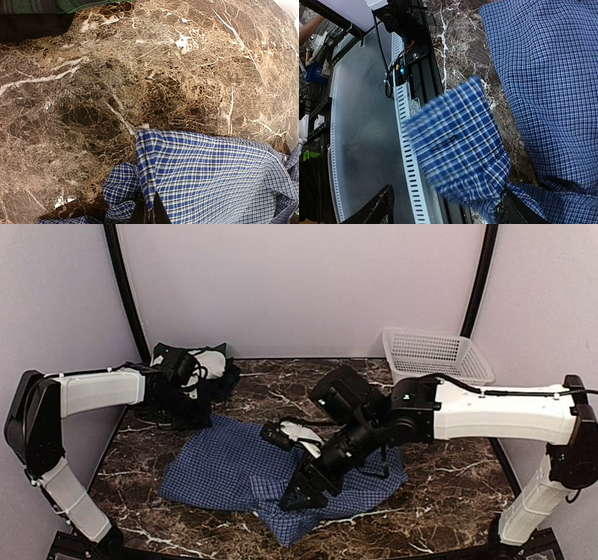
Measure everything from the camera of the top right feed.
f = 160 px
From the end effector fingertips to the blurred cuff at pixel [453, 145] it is three centimetres.
